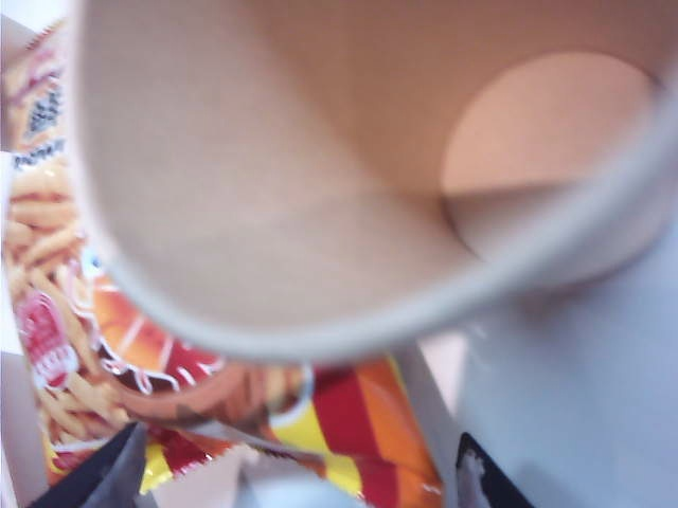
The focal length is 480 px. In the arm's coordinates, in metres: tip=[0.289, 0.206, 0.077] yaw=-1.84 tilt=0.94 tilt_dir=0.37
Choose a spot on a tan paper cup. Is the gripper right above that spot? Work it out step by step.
Tan paper cup: at (236, 124)
Going straight down, the gripper lands at: (334, 431)
Offset right in the image ≈ 0.012 m, after correcting for the viewing angle (in raw pixels, the point is left of the landing spot)
Offset up in the image ≈ 0.053 m
Image right, in the arm's axes = (cos(yaw), sin(yaw)) = (cos(-1.84), sin(-1.84)) = (-0.266, -0.964)
Image up, in the arm's axes = (-sin(yaw), cos(yaw)) = (0.964, -0.266)
Move = offset right * image right + offset up * image up = 0.012 * (-0.266, -0.964) + 0.053 * (0.964, -0.266) = (0.048, -0.026) m
Goal = tip + move = (0.289, 0.206) + (0.048, -0.026) = (0.337, 0.180) m
Distance to move = sqrt(0.048^2 + (-0.026)^2) = 0.055 m
Lined up (within 0.02 m)? 0.055 >= 0.02, so no
